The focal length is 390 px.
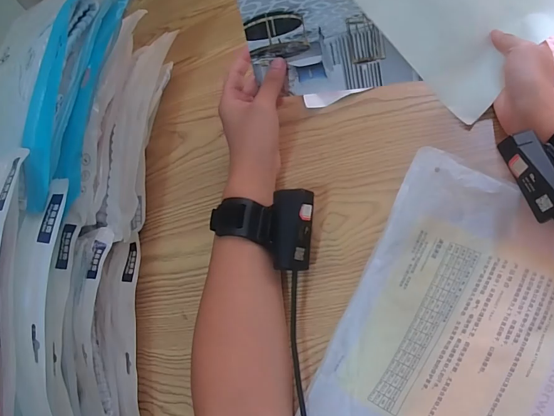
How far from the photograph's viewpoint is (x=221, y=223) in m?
0.35

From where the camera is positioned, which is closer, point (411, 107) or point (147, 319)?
point (411, 107)

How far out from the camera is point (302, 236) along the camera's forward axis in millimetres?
332

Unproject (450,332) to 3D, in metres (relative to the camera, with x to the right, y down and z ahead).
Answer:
(0.128, 0.099, 0.265)

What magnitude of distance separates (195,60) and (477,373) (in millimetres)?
565

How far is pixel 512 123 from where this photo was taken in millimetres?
281

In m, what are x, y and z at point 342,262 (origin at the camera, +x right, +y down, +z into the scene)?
(0.060, 0.050, 0.350)

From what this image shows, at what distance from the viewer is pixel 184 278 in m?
0.42

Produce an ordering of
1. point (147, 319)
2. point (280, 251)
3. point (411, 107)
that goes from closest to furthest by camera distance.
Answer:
point (280, 251) < point (411, 107) < point (147, 319)

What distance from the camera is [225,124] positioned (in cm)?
38.7

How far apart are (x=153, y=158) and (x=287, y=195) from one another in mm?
268

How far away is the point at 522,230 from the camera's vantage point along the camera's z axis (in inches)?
10.68

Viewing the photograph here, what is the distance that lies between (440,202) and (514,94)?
0.12 meters

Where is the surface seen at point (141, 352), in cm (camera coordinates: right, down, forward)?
(-17.6, 16.5, 42.3)

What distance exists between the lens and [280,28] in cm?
36.2

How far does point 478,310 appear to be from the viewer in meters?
0.26

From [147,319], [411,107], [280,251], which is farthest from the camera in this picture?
[147,319]

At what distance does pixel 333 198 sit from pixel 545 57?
0.800ft

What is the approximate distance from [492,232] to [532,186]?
0.06m

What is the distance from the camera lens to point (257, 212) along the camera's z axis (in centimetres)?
34.9

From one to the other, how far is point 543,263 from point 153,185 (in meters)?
0.45

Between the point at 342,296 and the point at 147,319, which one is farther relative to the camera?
the point at 147,319
